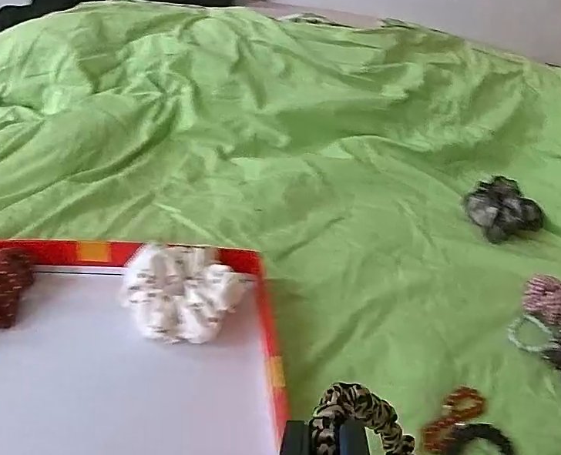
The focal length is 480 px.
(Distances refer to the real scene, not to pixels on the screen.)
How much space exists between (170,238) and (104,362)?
16.0 cm

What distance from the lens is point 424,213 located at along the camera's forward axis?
53.9cm

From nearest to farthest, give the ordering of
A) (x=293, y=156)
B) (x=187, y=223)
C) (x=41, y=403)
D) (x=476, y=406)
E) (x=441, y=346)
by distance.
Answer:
(x=41, y=403) → (x=476, y=406) → (x=441, y=346) → (x=187, y=223) → (x=293, y=156)

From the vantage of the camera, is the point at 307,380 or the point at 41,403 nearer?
the point at 41,403

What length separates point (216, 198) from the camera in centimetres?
50.2

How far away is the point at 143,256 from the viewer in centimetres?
32.8

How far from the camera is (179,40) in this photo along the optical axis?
59.8cm

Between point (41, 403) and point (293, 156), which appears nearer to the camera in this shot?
point (41, 403)

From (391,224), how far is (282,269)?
15.3 cm

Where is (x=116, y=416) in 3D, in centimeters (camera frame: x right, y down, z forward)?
(-10.1, 10.9, 25.8)

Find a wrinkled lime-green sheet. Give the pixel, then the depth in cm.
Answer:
[251,105], 58.6 cm

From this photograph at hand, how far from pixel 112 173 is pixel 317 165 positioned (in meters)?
0.240

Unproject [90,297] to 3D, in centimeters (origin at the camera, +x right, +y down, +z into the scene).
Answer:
(-14.8, 4.9, 34.4)

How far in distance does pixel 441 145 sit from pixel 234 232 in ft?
1.023

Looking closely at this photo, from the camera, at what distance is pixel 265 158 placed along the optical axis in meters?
0.587

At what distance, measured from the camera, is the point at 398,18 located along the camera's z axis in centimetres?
84.7

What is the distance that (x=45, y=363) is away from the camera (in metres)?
0.282

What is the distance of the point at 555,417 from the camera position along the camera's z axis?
299 mm
